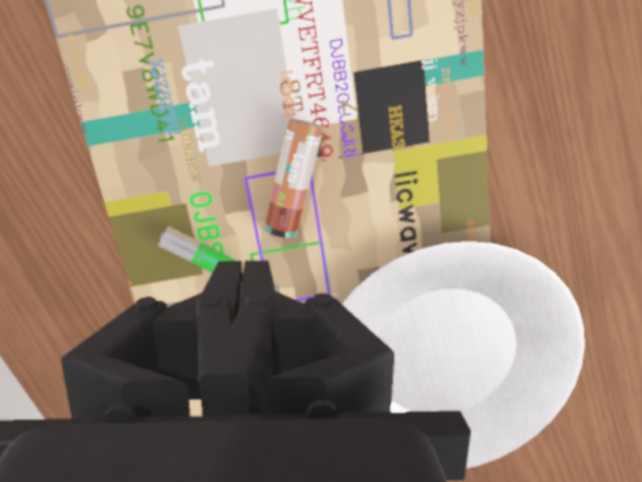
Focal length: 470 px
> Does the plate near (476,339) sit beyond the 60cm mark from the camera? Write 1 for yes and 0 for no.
0
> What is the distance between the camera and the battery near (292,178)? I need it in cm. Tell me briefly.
That's 27cm.
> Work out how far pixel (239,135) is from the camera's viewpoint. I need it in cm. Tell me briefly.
It's about 28cm away.
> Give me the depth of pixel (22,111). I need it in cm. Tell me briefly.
The depth is 26cm.
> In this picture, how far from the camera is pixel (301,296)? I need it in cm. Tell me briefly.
It's 32cm away.
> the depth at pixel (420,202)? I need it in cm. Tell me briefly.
31cm.
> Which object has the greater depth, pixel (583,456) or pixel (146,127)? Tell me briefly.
Pixel (583,456) is further.
